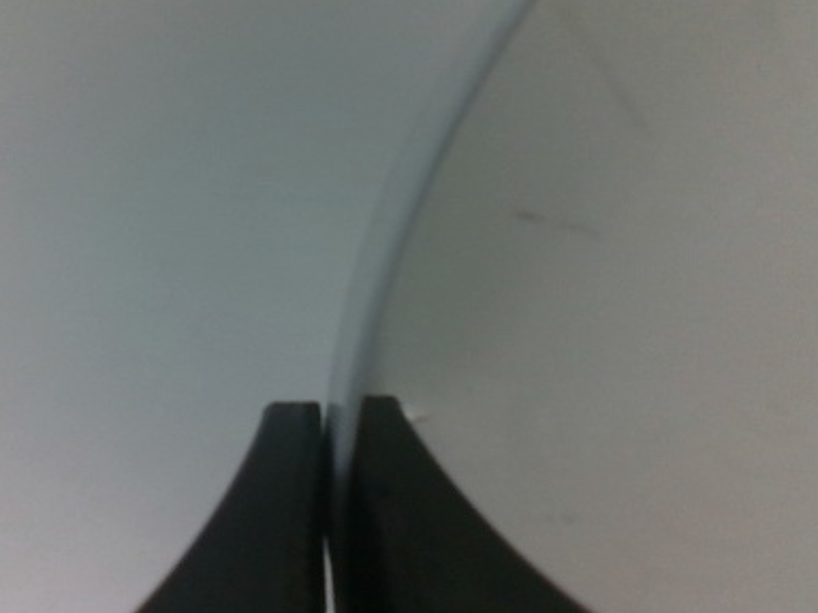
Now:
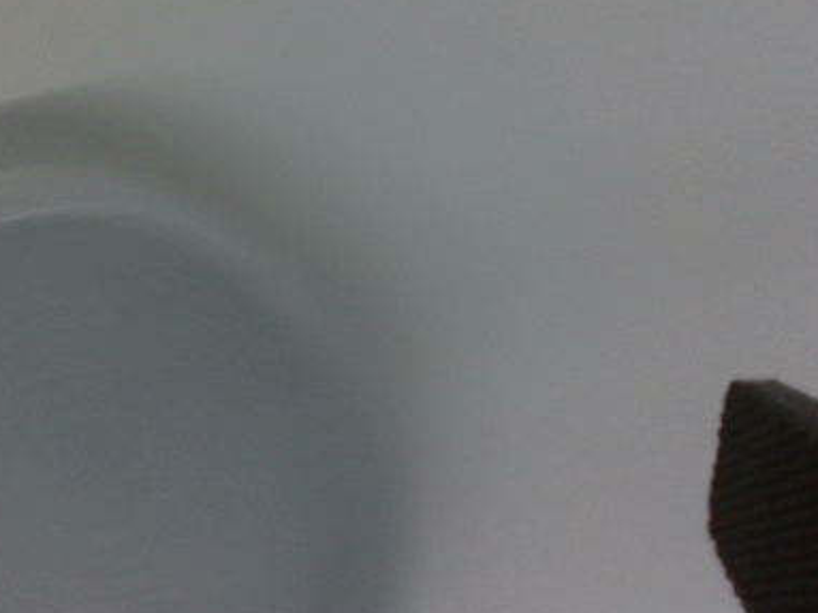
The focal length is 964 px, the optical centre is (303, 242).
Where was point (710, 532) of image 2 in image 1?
on the gripper
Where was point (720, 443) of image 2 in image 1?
on the gripper
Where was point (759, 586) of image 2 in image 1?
on the gripper
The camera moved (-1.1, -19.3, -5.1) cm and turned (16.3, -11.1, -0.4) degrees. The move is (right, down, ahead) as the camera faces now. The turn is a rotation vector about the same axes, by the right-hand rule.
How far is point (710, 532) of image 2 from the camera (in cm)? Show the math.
In image 1: it moves with the camera, so can't triangulate
Depth by eye ≈ 9.8 cm
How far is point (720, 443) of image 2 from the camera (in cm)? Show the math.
In image 1: it moves with the camera, so can't triangulate
Depth by eye ≈ 9.7 cm
